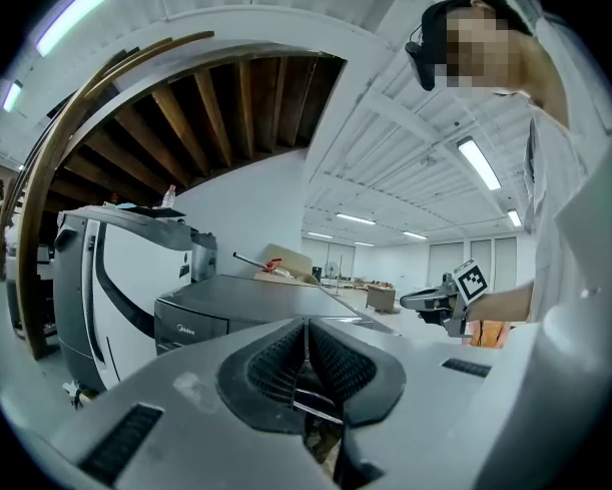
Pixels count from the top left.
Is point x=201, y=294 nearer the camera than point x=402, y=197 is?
Yes

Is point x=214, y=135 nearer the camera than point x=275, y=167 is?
Yes

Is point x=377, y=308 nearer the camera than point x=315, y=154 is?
No

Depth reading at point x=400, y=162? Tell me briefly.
Around 1.91 m.

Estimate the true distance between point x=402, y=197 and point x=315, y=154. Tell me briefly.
Approximately 2.27 m.

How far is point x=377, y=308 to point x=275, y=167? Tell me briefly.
About 4.35 m.

